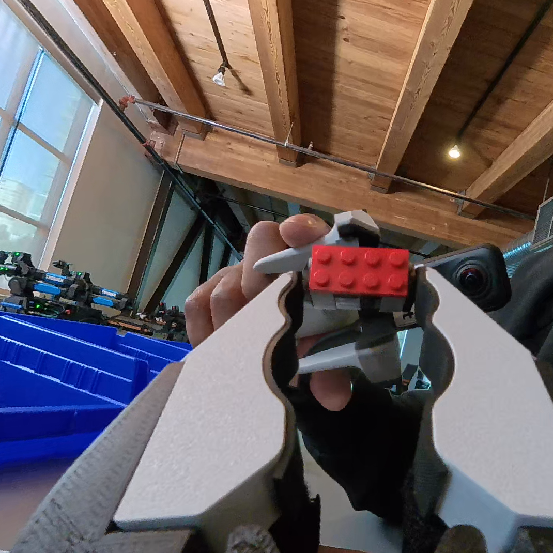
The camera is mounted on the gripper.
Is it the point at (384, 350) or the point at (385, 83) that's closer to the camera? The point at (384, 350).
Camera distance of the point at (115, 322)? 3.80 m.
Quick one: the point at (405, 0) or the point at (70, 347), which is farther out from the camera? The point at (405, 0).
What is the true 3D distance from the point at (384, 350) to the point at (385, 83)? 4.21 m.
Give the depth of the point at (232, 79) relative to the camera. 4.71 m.
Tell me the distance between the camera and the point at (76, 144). 4.68 m.
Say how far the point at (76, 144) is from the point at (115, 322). 1.96 m.
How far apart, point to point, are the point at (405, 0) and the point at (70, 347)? 3.33 m.
